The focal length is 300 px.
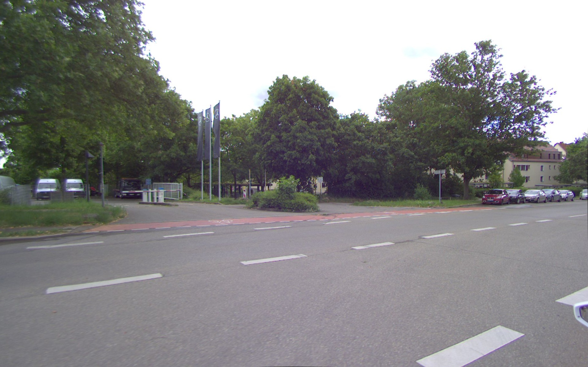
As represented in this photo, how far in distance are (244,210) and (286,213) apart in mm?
2763

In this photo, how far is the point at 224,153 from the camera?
2055 inches

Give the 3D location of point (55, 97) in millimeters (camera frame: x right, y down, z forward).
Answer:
(-8031, -2835, 10063)

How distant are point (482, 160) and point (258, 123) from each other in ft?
77.0

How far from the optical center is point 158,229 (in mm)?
9933

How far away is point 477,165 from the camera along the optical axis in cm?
3188

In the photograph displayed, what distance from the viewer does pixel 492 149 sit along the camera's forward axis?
32230mm

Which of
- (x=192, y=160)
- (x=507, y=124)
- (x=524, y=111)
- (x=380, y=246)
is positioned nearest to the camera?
(x=380, y=246)

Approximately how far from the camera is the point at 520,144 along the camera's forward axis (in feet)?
104

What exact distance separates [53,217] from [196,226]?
5002 mm

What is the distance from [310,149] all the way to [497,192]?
18.7m

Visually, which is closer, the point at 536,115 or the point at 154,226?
the point at 154,226

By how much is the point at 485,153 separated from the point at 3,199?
40377mm

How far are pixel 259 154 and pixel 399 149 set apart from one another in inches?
611

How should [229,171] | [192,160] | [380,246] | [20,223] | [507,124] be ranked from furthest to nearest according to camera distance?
[229,171], [192,160], [507,124], [20,223], [380,246]

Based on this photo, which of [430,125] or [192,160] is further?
[192,160]

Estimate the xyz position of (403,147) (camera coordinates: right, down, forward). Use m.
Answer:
(11.51, -3.91, 32.33)

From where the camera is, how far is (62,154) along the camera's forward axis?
77.2 ft

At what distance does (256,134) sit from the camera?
30.1 meters

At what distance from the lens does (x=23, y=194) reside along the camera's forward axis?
2258 cm

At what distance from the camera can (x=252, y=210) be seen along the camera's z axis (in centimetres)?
1687

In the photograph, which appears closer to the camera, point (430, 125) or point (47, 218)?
point (47, 218)

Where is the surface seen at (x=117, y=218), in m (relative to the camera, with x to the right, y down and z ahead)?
(-7.42, 1.31, 12.50)
